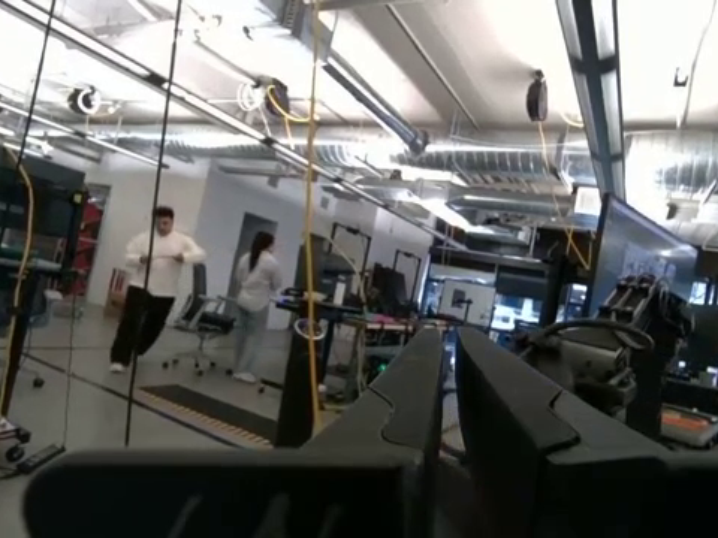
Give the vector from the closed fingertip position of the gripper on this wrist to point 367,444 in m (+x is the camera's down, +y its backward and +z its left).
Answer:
(0.002, 0.048, 0.020)

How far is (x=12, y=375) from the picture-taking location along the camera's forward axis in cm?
281.0

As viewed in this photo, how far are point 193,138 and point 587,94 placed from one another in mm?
4432

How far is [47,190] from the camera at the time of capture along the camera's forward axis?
2597 mm

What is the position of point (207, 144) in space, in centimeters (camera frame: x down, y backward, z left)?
(-139.2, -558.8, 167.5)

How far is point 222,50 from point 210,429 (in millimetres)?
2964

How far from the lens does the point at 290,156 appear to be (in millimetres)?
5277

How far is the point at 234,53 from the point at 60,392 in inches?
114.97

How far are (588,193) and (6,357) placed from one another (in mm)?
4732

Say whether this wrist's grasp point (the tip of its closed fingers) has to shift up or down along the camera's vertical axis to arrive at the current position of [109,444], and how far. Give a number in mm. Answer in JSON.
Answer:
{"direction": "down", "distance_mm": 1030}

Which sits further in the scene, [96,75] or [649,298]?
[96,75]

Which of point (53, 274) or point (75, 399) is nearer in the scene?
point (53, 274)

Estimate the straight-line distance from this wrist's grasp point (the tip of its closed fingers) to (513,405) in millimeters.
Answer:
39

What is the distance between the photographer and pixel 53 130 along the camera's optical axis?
554.0 centimetres

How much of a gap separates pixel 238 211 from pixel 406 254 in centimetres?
214.2

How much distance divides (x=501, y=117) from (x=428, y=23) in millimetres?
1247

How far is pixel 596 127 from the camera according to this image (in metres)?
2.655

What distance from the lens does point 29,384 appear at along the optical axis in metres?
3.752

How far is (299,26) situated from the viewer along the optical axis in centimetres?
299.1

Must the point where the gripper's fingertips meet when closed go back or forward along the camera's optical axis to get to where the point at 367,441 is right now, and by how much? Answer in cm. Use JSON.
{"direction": "back", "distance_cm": 4.7}

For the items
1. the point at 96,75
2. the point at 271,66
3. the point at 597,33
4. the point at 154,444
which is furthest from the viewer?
the point at 96,75

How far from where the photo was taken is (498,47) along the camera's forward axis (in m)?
3.200

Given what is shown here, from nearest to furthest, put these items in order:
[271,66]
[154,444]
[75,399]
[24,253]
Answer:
1. [24,253]
2. [154,444]
3. [75,399]
4. [271,66]

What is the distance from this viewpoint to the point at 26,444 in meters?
2.794

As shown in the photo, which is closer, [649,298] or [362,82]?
[649,298]

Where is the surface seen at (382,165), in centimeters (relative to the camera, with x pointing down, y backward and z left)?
(-103.1, -482.7, -24.1)

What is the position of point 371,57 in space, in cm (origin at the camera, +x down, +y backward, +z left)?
(-160.7, -369.3, -10.4)
